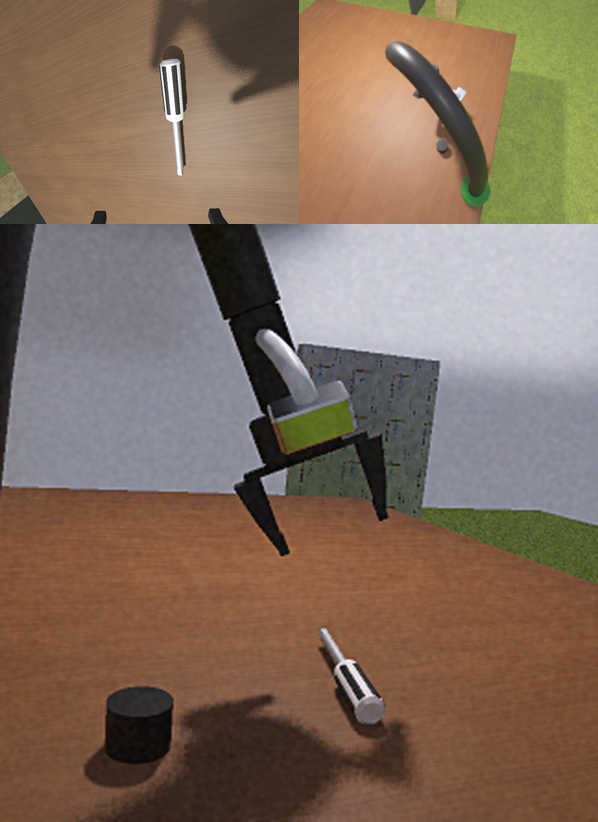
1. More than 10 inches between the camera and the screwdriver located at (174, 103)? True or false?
False
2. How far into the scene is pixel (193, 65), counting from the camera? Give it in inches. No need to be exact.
7
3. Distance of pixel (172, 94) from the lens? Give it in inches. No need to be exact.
7
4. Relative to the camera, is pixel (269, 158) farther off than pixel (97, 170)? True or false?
False
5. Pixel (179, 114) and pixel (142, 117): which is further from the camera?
pixel (142, 117)
